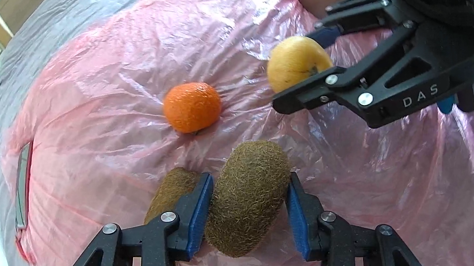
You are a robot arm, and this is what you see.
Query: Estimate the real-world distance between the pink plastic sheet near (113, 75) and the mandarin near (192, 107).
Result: 4.8 in
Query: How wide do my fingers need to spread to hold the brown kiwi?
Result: 1.5 in
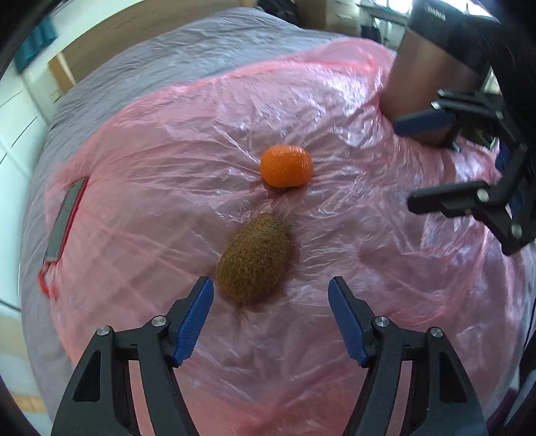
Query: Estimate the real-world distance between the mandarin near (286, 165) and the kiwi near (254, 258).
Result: 3.2 in
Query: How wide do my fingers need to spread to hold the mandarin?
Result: 1.9 in
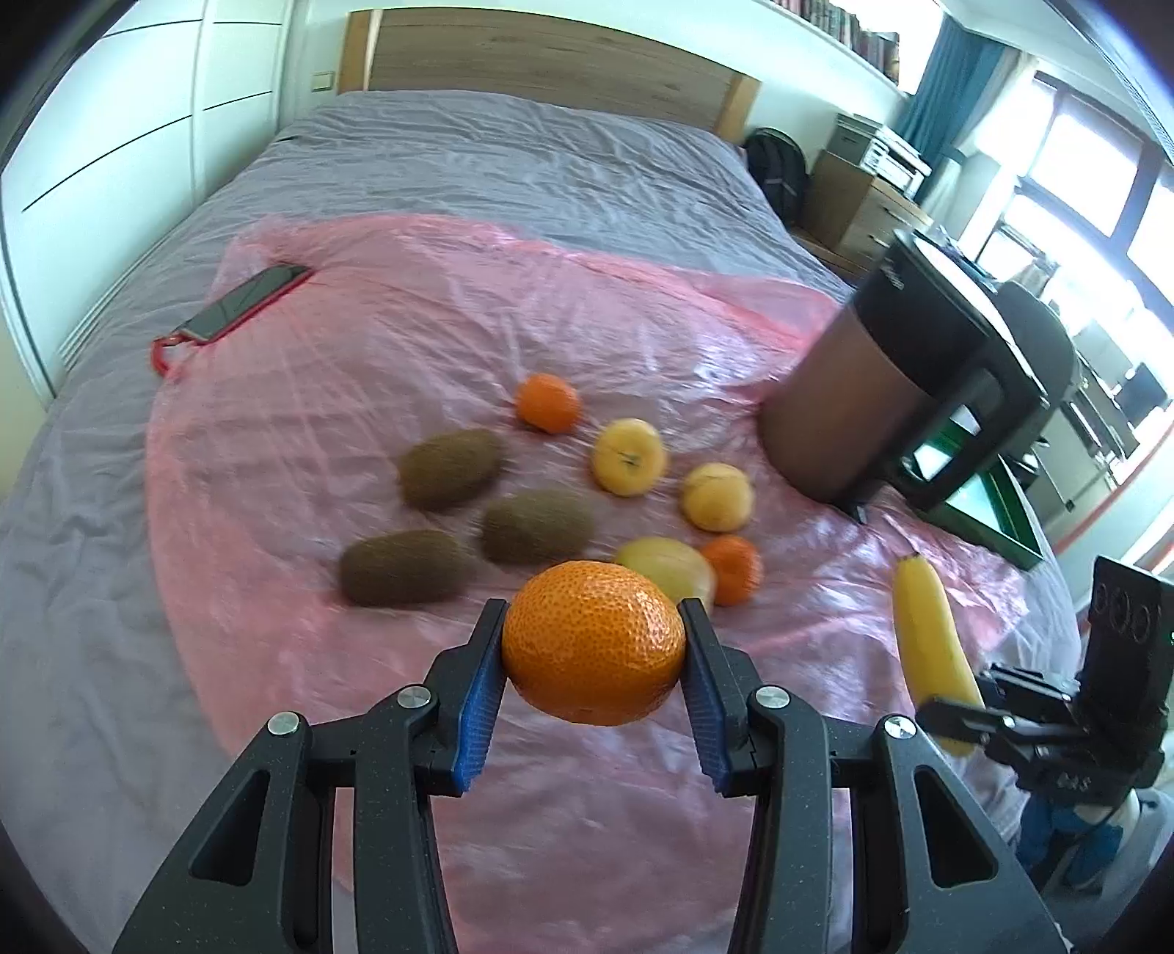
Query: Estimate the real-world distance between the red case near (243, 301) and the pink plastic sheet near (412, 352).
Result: 9.9 in
